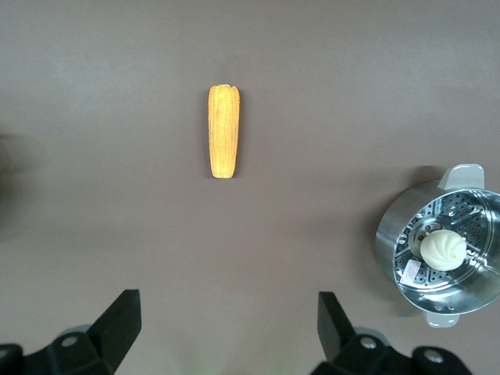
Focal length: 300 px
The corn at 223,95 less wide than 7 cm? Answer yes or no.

yes

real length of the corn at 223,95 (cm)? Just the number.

15.2

